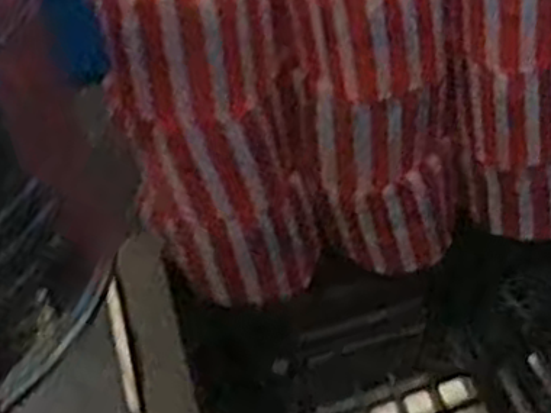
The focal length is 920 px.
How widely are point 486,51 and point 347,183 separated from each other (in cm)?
34.6

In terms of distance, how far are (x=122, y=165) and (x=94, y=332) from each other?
26.4cm

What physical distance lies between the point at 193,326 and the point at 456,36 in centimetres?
66.4

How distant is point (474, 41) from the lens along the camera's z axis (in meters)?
1.56

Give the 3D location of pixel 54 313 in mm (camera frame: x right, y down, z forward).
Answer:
(-312, 154, 1461)

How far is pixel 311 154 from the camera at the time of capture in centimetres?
164.5

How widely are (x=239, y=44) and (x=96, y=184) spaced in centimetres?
31.7

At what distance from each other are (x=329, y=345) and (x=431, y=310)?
0.642 feet

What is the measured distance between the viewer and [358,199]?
1.68m

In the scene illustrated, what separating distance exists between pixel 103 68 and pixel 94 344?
421 mm

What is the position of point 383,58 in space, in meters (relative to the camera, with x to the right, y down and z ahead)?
(0.183, -0.253, 1.563)

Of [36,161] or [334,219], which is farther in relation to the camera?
[334,219]

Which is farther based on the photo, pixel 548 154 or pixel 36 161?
pixel 548 154

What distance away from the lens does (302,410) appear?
1585mm

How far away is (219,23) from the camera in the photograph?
151.4cm

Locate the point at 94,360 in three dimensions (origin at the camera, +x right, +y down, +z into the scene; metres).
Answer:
(-0.264, 0.232, 1.514)

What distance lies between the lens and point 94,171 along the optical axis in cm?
154.5

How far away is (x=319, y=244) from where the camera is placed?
5.533 ft

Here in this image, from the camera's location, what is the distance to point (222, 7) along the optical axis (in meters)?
1.50

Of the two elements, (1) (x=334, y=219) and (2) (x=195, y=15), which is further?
(1) (x=334, y=219)

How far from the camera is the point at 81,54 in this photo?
1.47 m
